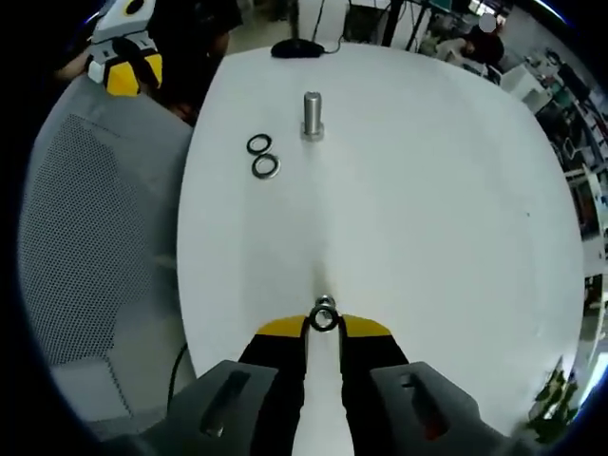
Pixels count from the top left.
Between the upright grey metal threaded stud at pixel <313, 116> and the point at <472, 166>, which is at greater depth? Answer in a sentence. Of the two, the upright grey metal threaded stud at pixel <313, 116> and the point at <472, 166>, the farther is the point at <472, 166>.
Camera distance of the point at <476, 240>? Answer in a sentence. From the lens, the point at <476, 240> is about 22 cm away.
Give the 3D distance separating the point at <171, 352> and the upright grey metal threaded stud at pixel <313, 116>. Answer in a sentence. The straight-line distance between the point at <171, 352> and the upright grey metal threaded stud at pixel <313, 116> is 36 cm.
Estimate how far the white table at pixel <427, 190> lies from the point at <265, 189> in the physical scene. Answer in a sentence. In the real scene, the point at <265, 189> and the white table at pixel <427, 190> are separated by 21 cm, point to point.
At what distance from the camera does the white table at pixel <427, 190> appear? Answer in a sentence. The white table at pixel <427, 190> appears at a camera distance of 23 cm.
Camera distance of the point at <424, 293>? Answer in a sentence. Along the camera's viewing axis, the point at <424, 293> is 20 cm out.
